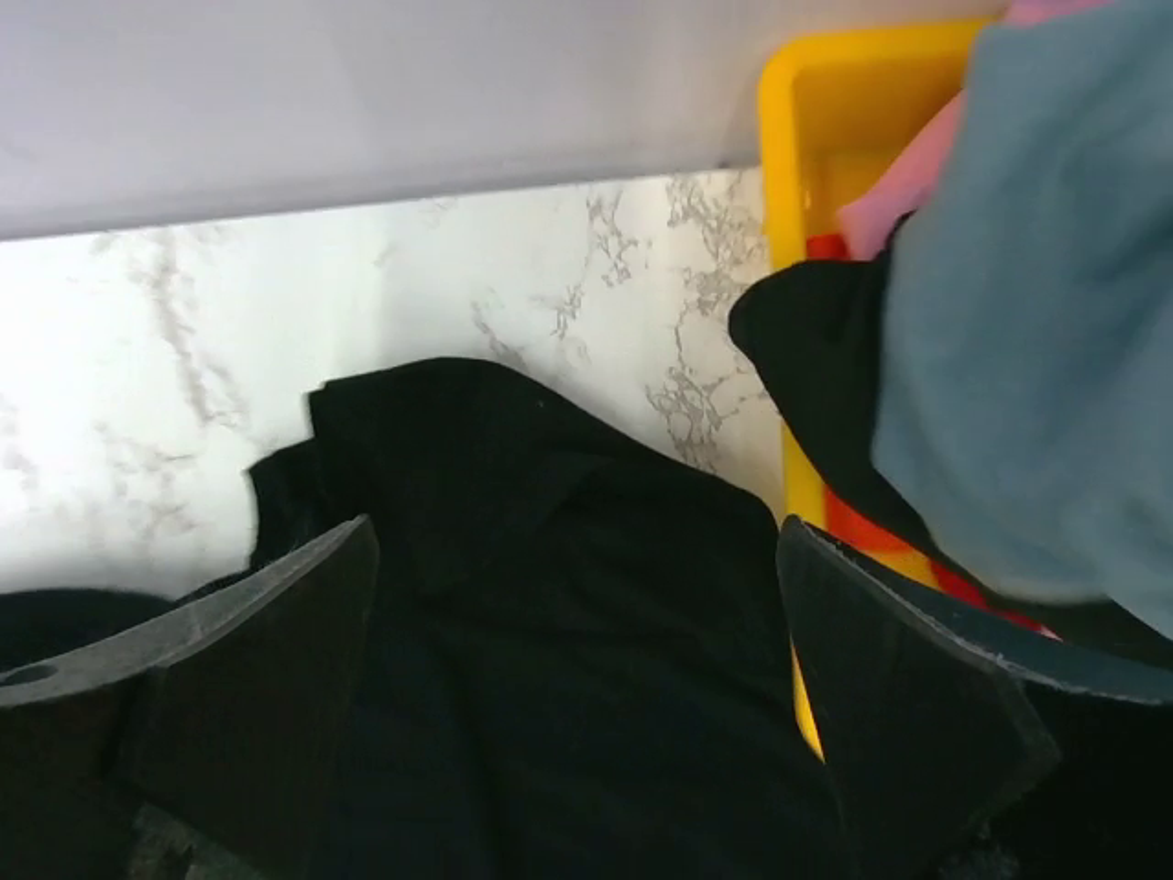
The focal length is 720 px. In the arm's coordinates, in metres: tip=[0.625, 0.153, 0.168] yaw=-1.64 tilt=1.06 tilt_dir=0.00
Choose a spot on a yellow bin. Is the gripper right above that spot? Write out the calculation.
Yellow bin: pixel (845, 99)
Where the gripper would land: (625, 558)
Offset right in the picture ≈ 0.089 m
Offset up in the picture ≈ 0.167 m
Picture right, in the arm's axes = (cos(yaw), sin(yaw)) = (cos(-1.64), sin(-1.64)) = (-0.069, -0.998)
Picture up, in the arm's axes = (-sin(yaw), cos(yaw)) = (0.998, -0.069)
Move = offset right · picture right + offset up · picture up = 0.089 · (-0.069, -0.998) + 0.167 · (0.998, -0.069) = (0.161, -0.100) m
New position = tip + move = (0.625, 0.153) + (0.161, -0.100) = (0.786, 0.053) m
Distance to move = √(0.161² + (-0.100)²) = 0.190 m
Lined up (within 0.02 m)? 0.190 ≥ 0.02, so no
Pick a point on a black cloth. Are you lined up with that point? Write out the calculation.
Black cloth: pixel (809, 325)
Where the gripper would land: (625, 558)
Offset right in the picture ≈ 0.063 m
Offset up in the picture ≈ 0.068 m
Picture right, in the arm's axes = (cos(yaw), sin(yaw)) = (cos(-1.64), sin(-1.64)) = (-0.069, -0.998)
Picture up, in the arm's axes = (-sin(yaw), cos(yaw)) = (0.998, -0.069)
Move = offset right · picture right + offset up · picture up = 0.063 · (-0.069, -0.998) + 0.068 · (0.998, -0.069) = (0.064, -0.068) m
New position = tip + move = (0.625, 0.153) + (0.064, -0.068) = (0.689, 0.085) m
Distance to move = √(0.064² + (-0.068)²) = 0.093 m
Lined up (within 0.02 m)? 0.093 ≥ 0.02, so no
